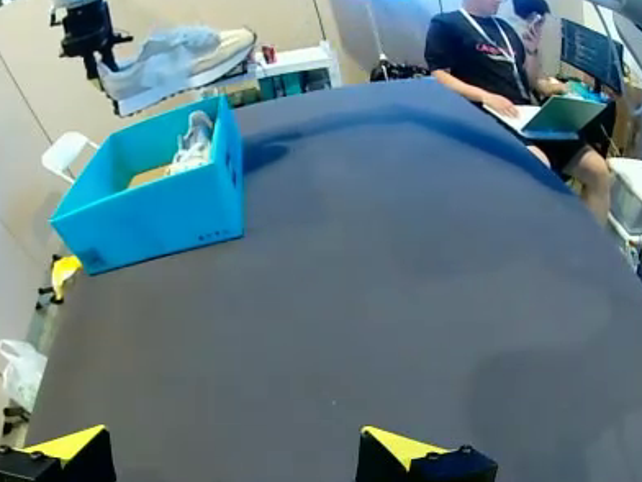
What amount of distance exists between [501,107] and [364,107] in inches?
27.26

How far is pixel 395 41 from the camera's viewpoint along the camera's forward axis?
192.4cm

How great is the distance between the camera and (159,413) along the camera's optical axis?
0.327m

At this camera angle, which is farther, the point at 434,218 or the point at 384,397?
the point at 434,218

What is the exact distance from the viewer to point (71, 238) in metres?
0.466

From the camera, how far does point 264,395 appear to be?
0.340 m

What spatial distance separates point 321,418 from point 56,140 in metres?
2.620

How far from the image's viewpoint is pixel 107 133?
2.229 metres

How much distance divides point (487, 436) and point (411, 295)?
7.60 inches

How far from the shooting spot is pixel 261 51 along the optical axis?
1.843m

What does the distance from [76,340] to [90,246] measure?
162 millimetres

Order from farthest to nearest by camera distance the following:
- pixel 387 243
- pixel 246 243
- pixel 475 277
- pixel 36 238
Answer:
pixel 36 238 > pixel 246 243 > pixel 387 243 > pixel 475 277

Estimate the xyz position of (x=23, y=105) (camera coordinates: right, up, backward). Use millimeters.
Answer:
(-1920, 1080, -1611)

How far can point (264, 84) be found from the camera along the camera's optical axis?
5.807ft

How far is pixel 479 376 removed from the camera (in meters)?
0.330

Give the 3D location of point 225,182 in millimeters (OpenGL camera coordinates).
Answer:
(-138, 89, -497)

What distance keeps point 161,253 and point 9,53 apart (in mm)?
2339

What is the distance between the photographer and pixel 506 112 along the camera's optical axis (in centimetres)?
116.4

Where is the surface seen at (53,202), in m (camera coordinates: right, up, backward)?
(-1.815, 0.356, -1.883)

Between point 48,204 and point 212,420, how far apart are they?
2.322 metres

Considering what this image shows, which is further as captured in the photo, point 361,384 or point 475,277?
point 475,277

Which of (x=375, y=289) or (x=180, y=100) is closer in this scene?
(x=375, y=289)

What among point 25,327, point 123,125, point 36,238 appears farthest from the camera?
point 123,125
